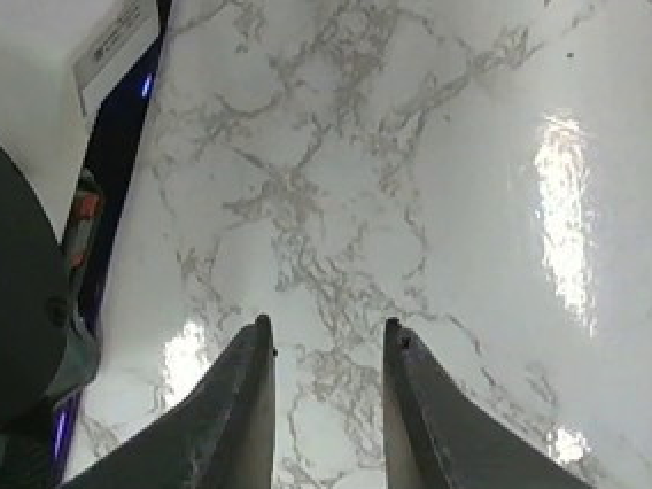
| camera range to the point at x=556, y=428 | 31.7 centimeters. |
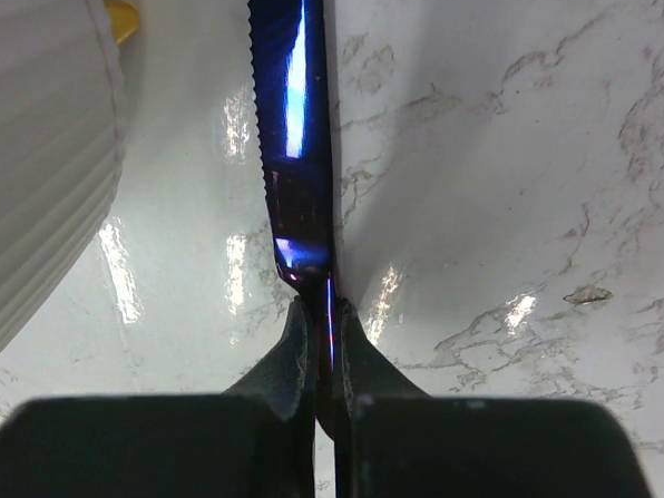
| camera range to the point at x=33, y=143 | 6.5 centimeters. |
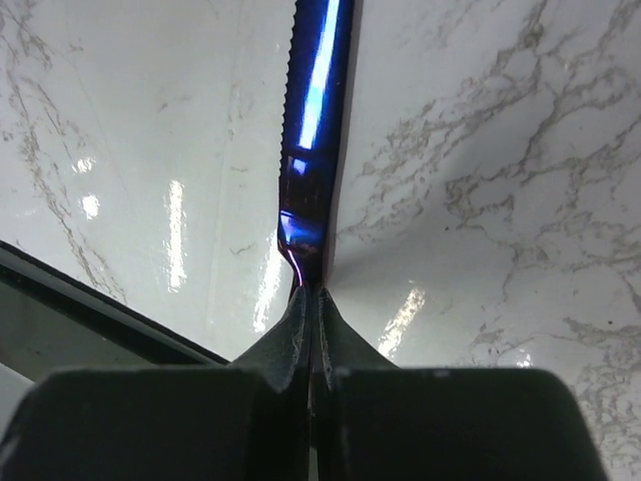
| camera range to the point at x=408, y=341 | 15.5 centimeters. |
